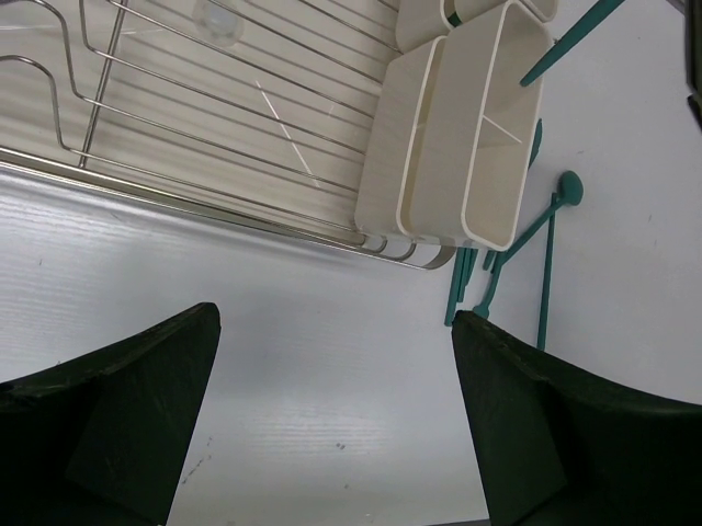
distance from camera to pixel (403,36)	29.2 centimeters
camera-nearest of pixel (570,178) and pixel (20,338)	pixel (20,338)
depth to pixel (252,494)	35.7 centimeters
distance camera to pixel (36,251)	28.2 centimeters
pixel (275,23) distance from lens	33.3 centimeters
pixel (570,178) distance from pixel (260,98)	37.5 centimeters
distance from camera to pixel (260,98)	33.1 centimeters
